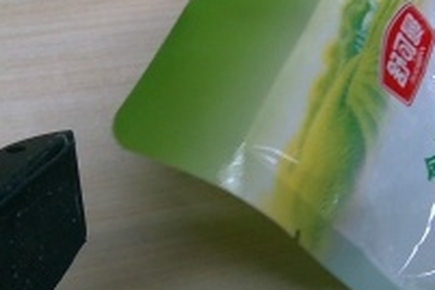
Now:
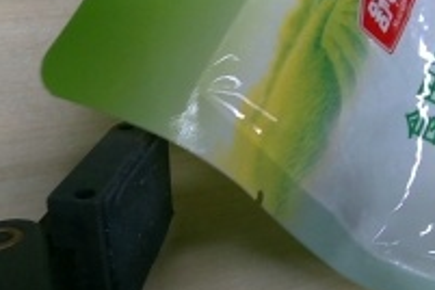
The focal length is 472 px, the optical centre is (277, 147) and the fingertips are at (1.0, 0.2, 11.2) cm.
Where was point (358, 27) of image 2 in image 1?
[378, 84]
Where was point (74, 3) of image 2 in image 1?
[137, 71]
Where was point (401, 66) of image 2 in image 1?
[419, 116]
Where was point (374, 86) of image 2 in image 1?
[395, 135]
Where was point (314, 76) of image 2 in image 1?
[341, 130]
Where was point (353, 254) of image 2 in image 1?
[382, 286]
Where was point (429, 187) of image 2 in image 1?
out of view
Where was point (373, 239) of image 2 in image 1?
[399, 272]
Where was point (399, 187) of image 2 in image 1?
[421, 224]
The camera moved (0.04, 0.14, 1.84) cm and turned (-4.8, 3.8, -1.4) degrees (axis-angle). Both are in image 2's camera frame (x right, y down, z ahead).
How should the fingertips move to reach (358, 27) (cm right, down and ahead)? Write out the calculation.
In image 1: (378, 84)
Lens distortion: small, but the point shifts too little to triangulate reliably
Depth by eye ≈ 12.9 cm
Right of the camera = (x - centre x) · depth / focal length = (358 - 277) · 12.9 / 472 = 2.2 cm
Down from the camera = (y - centre y) · depth / focal length = (27 - 147) · 12.9 / 472 = -3.3 cm
From the fingertips = (right, down, depth) - fingertips = (2.2, -3.3, 12.9) - (1.0, 0.2, 11.2) = (1.2, -3.5, 1.7) cm
Between the fingers? no
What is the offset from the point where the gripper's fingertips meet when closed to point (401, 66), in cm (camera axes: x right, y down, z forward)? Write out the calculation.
In image 1: (419, 116)
Lens distortion: small
Without the rotation = (419, 116) rotated by (4.8, -3.8, 1.4) degrees = (388, 80)
Shift in y = 80 - 66 = 14 px
Pixels from centre = 80 - 147 = -67 px
Depth = (focal length · move down - pixels from centre · move ahead) / shift = (472 · 0.14 - (-67) · 1.84) / 14 = (66.08 - (-123.28)) / 14 = 189.36 / 14 = 13.5 cm
Right of the camera = (x - centre x) · depth / focal length = (401 - 277) · 13.5 / 472 = 3.5 cm
Down from the camera = (y - centre y) · depth / focal length = (66 - 147) · 13.5 / 472 = -2.3 cm
From the fingertips = (right, down, depth) - fingertips = (3.5, -2.3, 13.5) - (1.0, 0.2, 11.2) = (2.5, -2.5, 2.3) cm
Between the fingers? no
